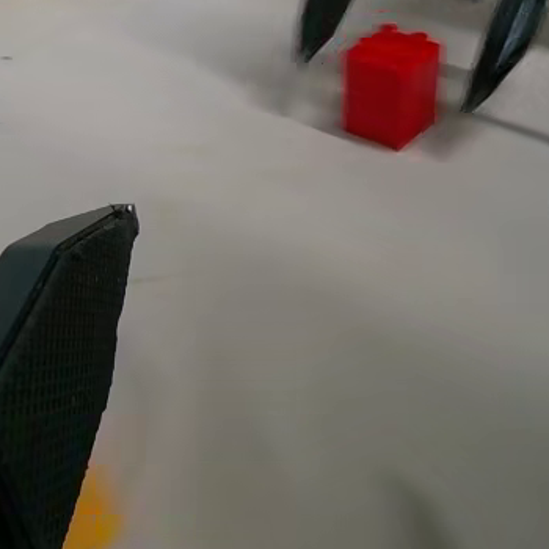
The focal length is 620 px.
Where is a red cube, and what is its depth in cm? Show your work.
Pixel: (392, 66)
Opposite edges: (384, 145), (396, 25)
Size in pixels = sqrt((396 - 384)^2 + (145 - 25)^2) = 121 px
Real size ≈ 4.9 cm
Distance from the camera = focal length * real size / size in pixels = 620 * 4.9 / 121 = 25.1 cm
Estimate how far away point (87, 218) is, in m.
0.09
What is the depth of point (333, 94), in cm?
29.5
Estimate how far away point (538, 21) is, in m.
0.25
